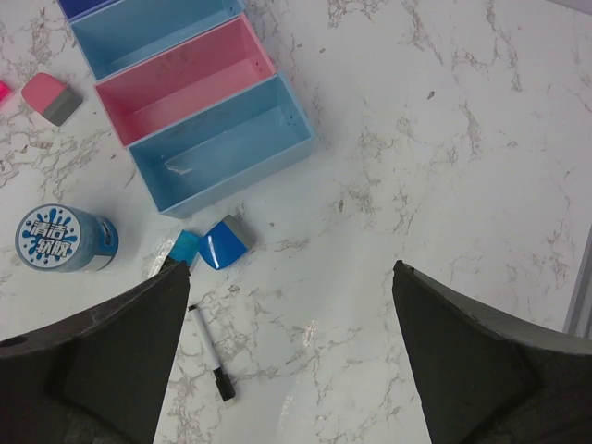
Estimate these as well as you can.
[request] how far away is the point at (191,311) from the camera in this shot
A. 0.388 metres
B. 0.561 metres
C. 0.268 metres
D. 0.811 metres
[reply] A
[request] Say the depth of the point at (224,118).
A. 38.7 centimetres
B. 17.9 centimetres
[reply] A
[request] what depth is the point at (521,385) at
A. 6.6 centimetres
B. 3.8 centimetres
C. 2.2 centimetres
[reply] A
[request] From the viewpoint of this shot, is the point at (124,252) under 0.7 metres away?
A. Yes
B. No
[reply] A
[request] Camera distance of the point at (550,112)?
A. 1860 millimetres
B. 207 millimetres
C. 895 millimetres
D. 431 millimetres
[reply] D
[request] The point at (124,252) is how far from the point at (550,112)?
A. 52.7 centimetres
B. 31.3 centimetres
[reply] A
